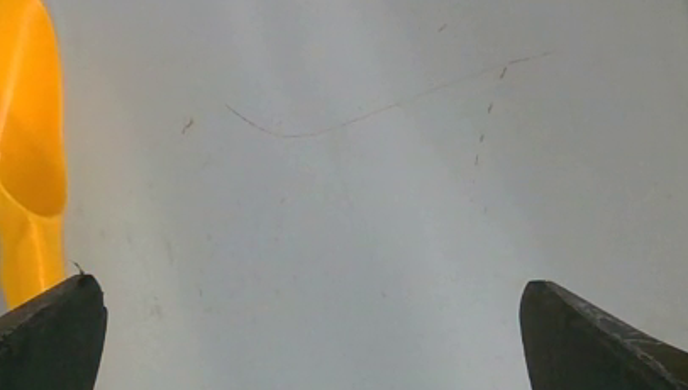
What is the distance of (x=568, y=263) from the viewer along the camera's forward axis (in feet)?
1.157

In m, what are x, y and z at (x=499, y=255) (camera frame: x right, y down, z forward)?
(0.074, 0.029, 0.353)

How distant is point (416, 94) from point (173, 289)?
153mm

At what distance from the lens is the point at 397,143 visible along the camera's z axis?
14.20 inches

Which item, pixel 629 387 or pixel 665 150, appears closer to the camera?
pixel 629 387

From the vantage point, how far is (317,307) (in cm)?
35.0

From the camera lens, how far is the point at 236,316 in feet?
1.147

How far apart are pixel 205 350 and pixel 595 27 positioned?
24.9 cm

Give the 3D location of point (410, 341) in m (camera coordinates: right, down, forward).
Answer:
(0.031, 0.070, 0.348)

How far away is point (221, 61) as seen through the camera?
0.366 m

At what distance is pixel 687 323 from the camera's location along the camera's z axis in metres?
0.349

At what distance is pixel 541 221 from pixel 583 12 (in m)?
0.107

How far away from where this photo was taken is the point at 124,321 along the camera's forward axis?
349mm

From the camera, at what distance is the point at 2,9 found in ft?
1.065

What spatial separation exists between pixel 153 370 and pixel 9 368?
25.4 centimetres

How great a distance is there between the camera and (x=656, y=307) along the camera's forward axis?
350 mm

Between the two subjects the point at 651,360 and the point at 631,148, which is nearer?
the point at 651,360

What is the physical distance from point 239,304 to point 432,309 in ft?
0.305

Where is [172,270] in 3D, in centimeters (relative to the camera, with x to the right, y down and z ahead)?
(-8.4, 3.7, 35.2)

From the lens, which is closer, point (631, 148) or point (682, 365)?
point (682, 365)

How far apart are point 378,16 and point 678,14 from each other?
0.149 m
